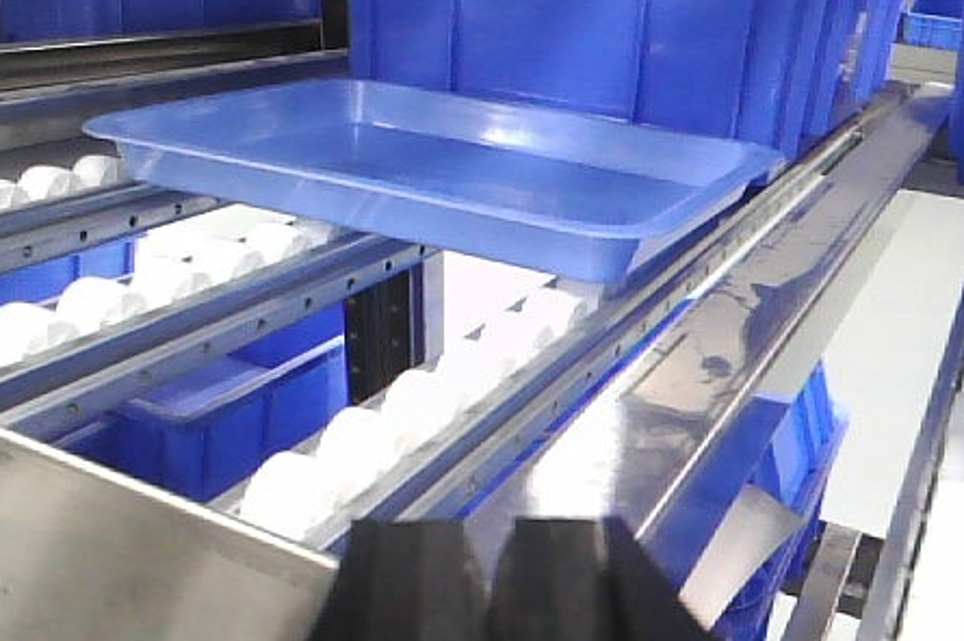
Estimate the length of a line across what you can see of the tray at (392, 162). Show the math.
Physical span ~ 32.8 cm
Opposite edges: (109, 113), (707, 218)
Span in pixels = sqrt((707 - 109)**2 + (218 - 113)**2) = 607 px
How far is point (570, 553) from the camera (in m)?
0.102
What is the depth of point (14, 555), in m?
0.274
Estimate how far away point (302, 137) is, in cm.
70.1
